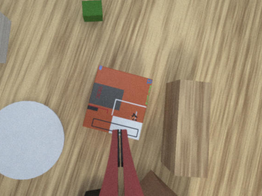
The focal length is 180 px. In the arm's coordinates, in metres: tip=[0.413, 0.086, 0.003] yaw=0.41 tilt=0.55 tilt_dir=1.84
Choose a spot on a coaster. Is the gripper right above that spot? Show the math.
Coaster: at (24, 140)
Spot straight below the gripper: (114, 122)
Gap right in the picture ≈ -0.121 m
Gap up in the picture ≈ -0.024 m
Picture right, in the arm's axes = (cos(yaw), sin(yaw)) = (cos(0.41), sin(0.41)) = (0.917, 0.399)
Picture up, in the arm's axes = (-sin(yaw), cos(yaw)) = (-0.399, 0.917)
Move = gap right × picture right + gap up × picture up = -0.121 × (0.917, 0.399) + (-0.024) × (-0.399, 0.917) = (-0.101, -0.070) m
New position = tip + move = (0.413, 0.086) + (-0.101, -0.070) = (0.312, 0.016) m
Distance to move = √((-0.101)² + (-0.070)²) = 0.123 m
Lined up (within 0.02 m)? 0.123 ≥ 0.02, so no
